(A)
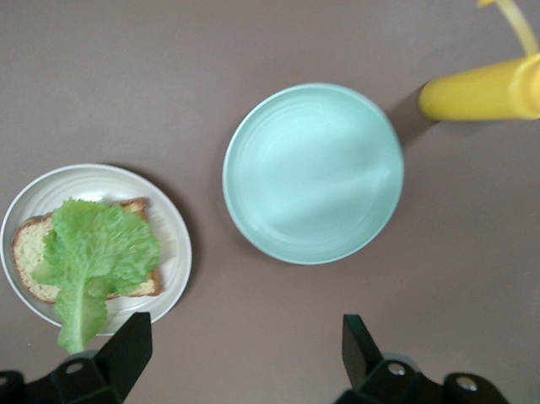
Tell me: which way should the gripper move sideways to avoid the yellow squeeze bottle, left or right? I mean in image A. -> Left.
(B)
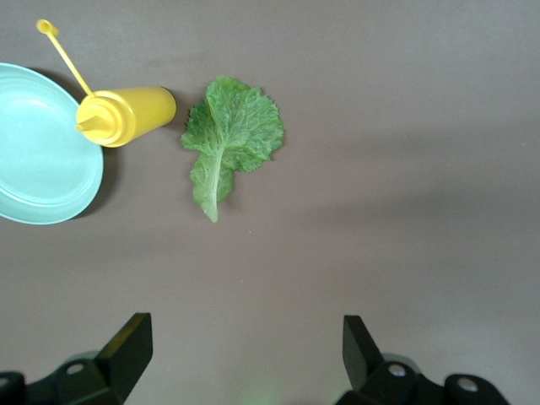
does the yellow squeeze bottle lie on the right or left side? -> Left.
